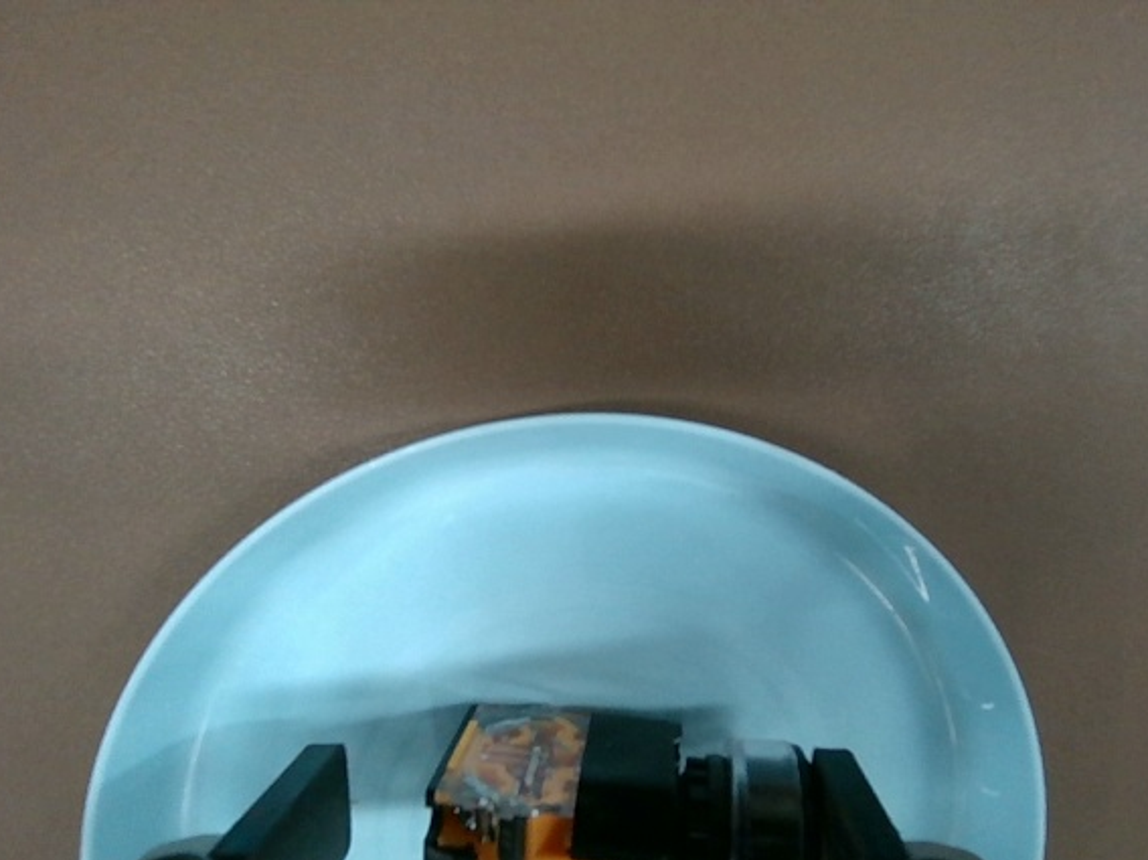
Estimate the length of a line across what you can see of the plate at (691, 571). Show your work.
True size ≈ 16.4 cm
Opposite edges: (103, 741), (996, 635)
Apparent size = sqrt((996 - 103)^2 + (741 - 635)^2) = 899 px
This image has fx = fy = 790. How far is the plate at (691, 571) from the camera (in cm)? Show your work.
Distance from the camera = focal length * true size / apparent size = 790 * 16.4 / 899 = 14.4 cm
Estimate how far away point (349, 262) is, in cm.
14.2
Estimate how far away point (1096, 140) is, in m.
0.152
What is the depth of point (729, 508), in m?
0.149
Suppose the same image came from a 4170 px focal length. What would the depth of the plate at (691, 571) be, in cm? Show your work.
Distance from the camera = focal length * true size / apparent size = 4170 * 16.4 / 899 = 76.1 cm
